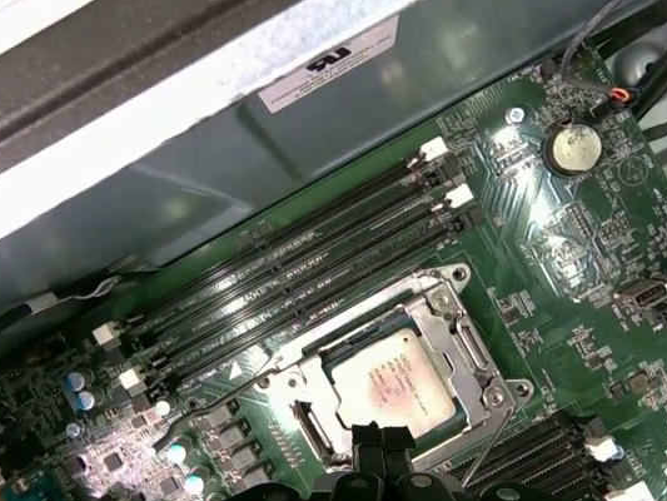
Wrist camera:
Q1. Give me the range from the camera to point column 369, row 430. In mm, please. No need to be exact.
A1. Around 148 mm

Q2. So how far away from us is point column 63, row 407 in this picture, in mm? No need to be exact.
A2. Around 215 mm

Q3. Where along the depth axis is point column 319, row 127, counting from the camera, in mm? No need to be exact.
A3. Around 137 mm

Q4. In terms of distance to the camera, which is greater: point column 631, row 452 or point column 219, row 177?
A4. Point column 631, row 452

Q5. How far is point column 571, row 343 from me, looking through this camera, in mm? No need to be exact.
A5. Around 204 mm

